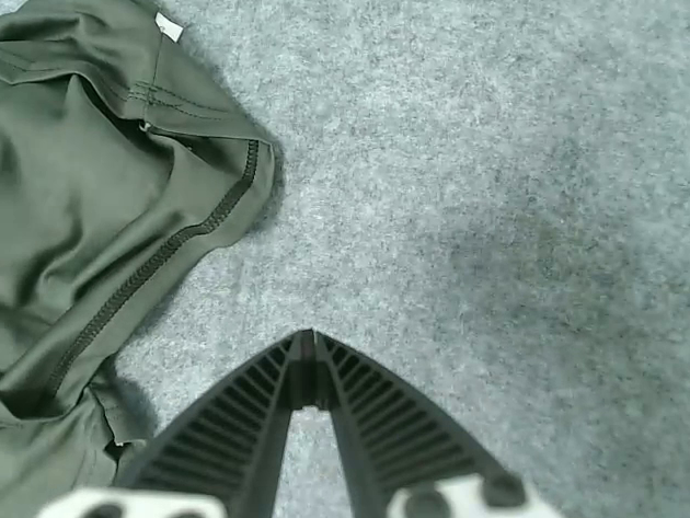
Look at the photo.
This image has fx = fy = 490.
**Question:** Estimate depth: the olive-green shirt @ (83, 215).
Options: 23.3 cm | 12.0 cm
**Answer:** 23.3 cm

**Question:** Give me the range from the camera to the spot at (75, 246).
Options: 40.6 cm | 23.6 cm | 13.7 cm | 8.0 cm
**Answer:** 23.6 cm

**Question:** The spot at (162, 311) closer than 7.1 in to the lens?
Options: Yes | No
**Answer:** No

